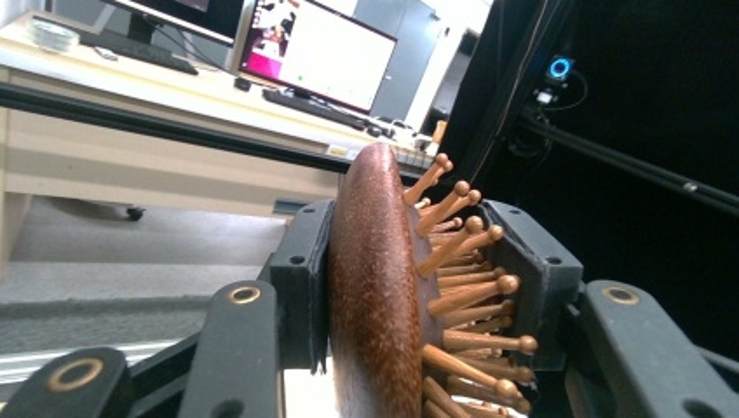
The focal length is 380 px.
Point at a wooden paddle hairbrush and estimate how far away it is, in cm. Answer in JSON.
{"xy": [391, 328], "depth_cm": 6.9}
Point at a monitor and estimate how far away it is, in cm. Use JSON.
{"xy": [314, 51], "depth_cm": 155.9}
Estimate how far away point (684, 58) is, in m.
1.035
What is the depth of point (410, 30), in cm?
442.5
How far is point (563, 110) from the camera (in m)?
1.321
